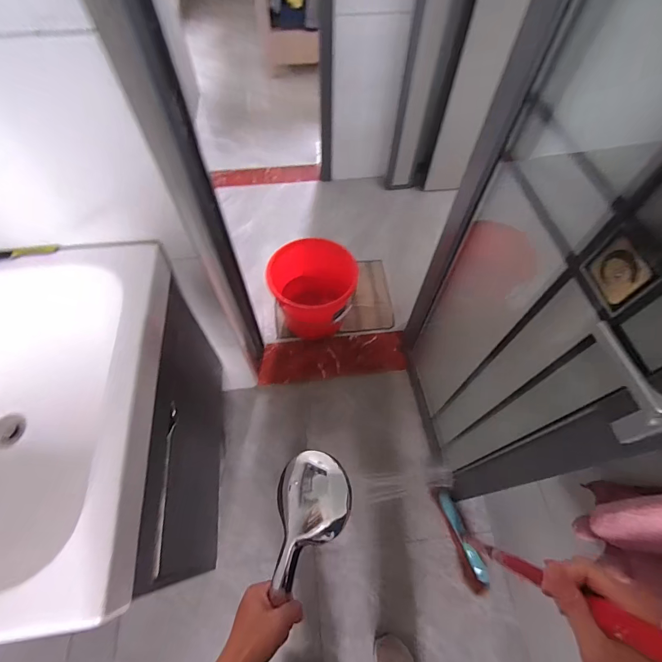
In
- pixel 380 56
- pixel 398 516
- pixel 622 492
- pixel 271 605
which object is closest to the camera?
pixel 271 605

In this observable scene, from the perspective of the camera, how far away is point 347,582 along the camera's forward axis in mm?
1127

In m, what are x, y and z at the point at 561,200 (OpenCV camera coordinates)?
(0.423, -0.239, 0.660)

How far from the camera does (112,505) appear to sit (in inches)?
18.87

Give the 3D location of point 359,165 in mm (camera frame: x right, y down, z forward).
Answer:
(147, -863, 1875)

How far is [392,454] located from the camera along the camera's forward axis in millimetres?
1319

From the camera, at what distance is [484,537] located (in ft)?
3.876

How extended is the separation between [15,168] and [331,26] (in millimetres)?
1351

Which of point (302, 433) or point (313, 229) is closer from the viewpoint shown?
point (302, 433)

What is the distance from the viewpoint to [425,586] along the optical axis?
3.606 ft

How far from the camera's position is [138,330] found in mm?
608

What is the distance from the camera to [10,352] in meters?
0.718

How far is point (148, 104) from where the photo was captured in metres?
0.553

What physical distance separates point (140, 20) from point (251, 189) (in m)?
1.236

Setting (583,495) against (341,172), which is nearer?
(583,495)

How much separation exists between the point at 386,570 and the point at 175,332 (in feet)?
3.179

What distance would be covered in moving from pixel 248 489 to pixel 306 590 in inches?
14.03

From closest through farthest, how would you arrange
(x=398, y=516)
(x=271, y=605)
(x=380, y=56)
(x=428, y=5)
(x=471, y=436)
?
(x=271, y=605) → (x=471, y=436) → (x=398, y=516) → (x=428, y=5) → (x=380, y=56)

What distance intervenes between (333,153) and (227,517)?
1.698 meters

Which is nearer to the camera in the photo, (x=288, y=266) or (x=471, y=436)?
(x=471, y=436)

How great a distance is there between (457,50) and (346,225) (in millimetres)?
827

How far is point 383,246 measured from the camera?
68.04 inches

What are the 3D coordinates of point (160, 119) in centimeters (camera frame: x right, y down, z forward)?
(-28.2, -34.9, 59.4)
